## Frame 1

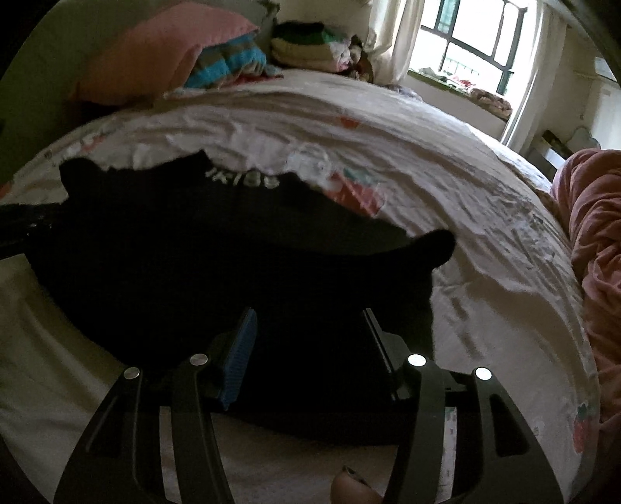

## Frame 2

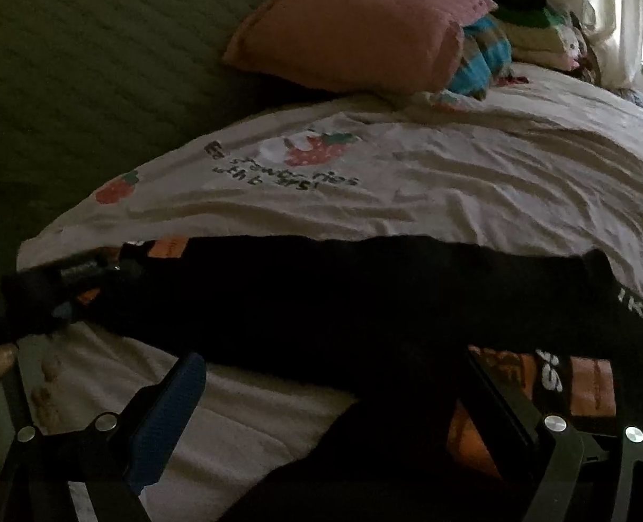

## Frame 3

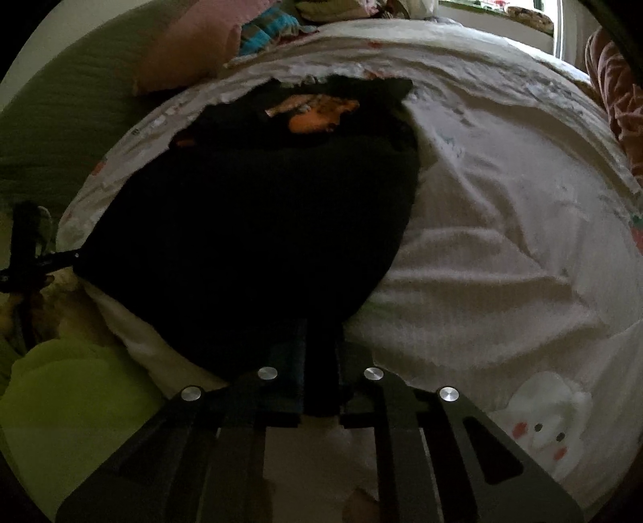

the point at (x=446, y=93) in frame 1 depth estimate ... 71 in.
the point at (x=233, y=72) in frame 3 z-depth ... 23 in.
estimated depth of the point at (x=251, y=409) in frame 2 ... 7 in.
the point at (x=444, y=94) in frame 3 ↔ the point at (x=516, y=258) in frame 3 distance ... 12 in.
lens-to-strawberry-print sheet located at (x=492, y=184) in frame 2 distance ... 14 in.
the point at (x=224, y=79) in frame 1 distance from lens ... 22 in.
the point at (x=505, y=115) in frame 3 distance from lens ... 9 in.
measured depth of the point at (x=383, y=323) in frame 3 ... 5 in.
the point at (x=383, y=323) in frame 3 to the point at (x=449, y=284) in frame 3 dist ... 2 in.
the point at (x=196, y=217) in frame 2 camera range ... 14 in.
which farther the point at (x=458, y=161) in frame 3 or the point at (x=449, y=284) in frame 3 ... The point at (x=458, y=161) in frame 3.
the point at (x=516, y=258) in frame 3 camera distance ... 5 in.
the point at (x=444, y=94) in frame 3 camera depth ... 11 in.
